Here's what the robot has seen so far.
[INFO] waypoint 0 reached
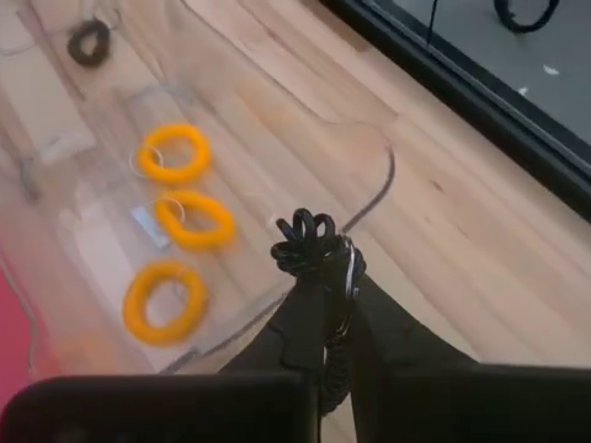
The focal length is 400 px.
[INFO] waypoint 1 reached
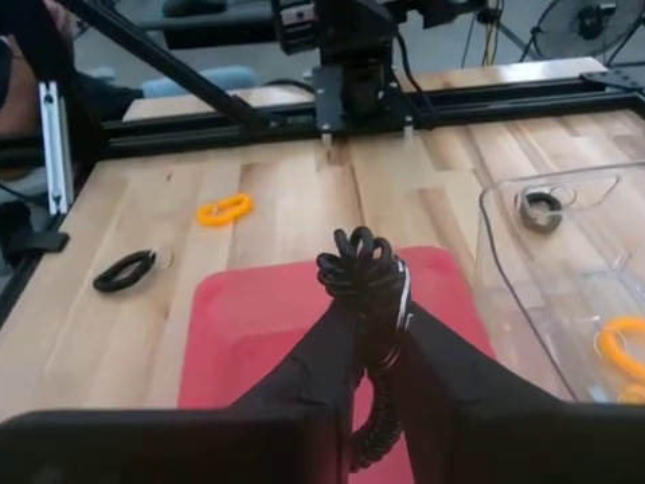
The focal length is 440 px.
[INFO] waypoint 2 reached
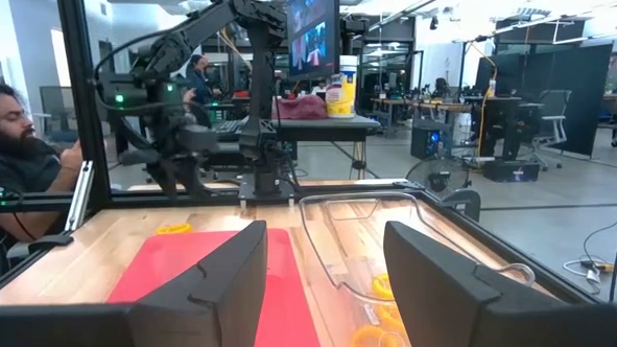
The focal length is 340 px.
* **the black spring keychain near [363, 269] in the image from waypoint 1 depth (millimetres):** 103
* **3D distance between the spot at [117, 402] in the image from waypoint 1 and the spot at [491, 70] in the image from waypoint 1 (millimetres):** 669
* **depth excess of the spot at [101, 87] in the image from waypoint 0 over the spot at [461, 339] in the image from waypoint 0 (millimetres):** 93
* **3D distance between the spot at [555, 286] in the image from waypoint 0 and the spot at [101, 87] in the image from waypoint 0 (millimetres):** 382
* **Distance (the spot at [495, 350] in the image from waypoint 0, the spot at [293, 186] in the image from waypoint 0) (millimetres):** 170
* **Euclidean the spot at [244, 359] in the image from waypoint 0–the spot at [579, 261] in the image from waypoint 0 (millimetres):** 292
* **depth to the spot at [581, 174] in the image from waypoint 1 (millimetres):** 475
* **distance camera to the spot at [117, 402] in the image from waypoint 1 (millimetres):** 319
